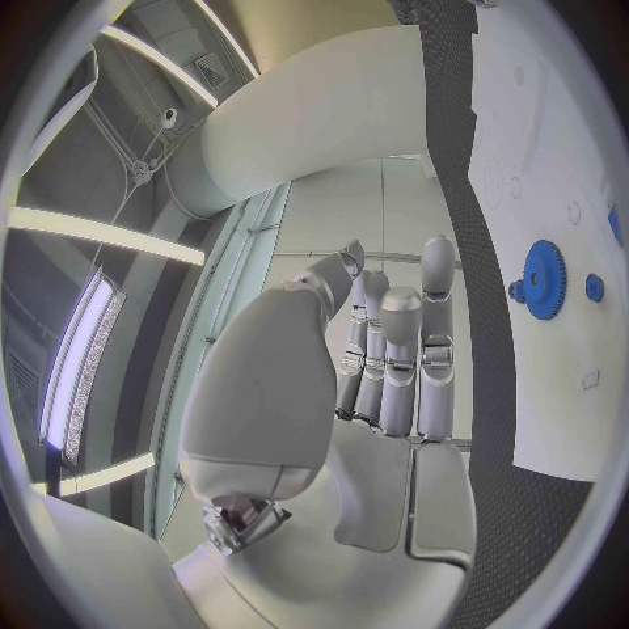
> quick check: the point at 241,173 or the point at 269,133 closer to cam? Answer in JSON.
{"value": "point at 269,133"}
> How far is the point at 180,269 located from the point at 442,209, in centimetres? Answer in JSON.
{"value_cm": 257}
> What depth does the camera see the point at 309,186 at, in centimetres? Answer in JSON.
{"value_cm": 156}
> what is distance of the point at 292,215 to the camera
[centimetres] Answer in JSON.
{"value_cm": 154}
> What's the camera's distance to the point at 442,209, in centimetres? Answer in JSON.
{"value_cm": 110}
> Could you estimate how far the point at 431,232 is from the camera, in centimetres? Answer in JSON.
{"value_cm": 108}
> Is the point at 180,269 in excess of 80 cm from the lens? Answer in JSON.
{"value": true}
